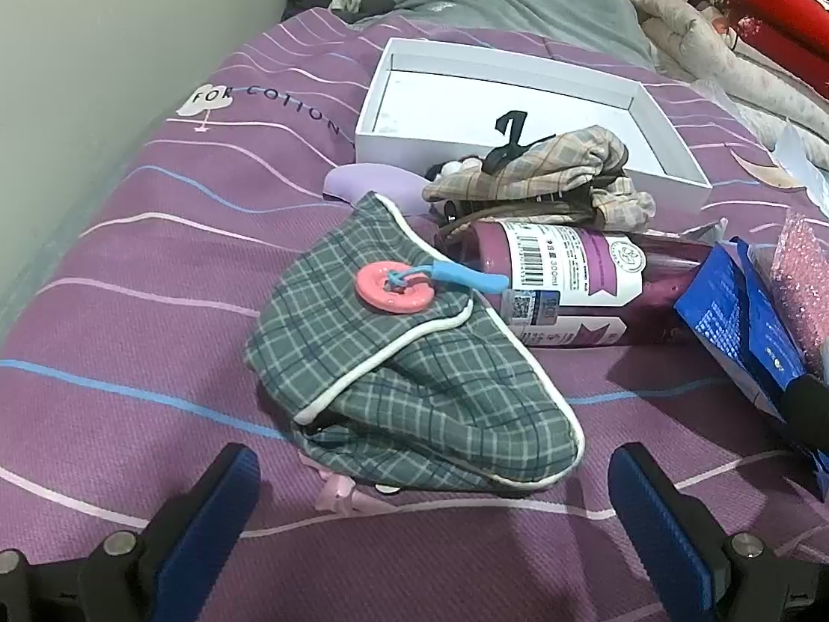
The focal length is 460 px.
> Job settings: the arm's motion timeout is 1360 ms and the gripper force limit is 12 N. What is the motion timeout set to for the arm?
1360 ms
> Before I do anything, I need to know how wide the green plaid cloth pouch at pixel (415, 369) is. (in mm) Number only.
73
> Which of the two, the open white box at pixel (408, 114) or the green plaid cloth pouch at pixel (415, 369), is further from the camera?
open white box
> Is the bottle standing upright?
No, it is lying on its side.
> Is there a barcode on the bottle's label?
Yes, there is.
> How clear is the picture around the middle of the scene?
It is fairly sharp and evenly lit, so patterns and edges are easy to make out.
